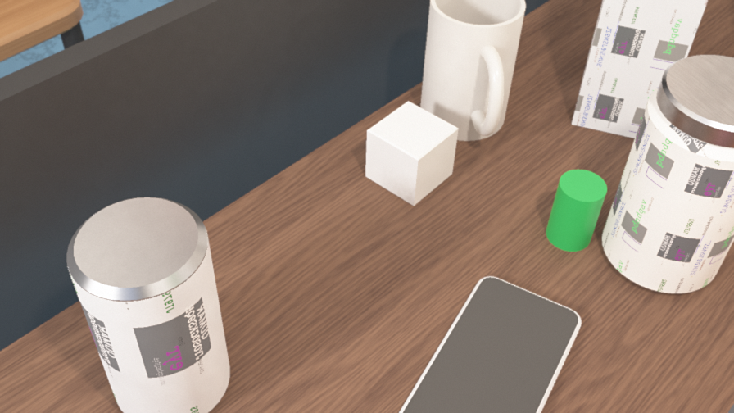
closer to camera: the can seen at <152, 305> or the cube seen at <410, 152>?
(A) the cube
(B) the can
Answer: (B)
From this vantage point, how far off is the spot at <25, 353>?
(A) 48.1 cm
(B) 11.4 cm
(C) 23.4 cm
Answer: (A)
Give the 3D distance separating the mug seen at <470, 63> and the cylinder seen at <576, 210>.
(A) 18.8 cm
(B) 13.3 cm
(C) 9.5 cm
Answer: (B)
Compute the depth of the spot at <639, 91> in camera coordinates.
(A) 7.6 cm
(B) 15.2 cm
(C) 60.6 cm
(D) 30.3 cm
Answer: (C)
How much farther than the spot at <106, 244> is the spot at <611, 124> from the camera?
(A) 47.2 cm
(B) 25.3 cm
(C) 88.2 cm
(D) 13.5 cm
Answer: (B)
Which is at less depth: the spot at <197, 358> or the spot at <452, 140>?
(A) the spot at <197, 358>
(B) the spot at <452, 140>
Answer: (A)
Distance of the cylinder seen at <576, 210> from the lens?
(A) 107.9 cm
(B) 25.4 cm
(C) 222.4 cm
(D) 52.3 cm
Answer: (D)
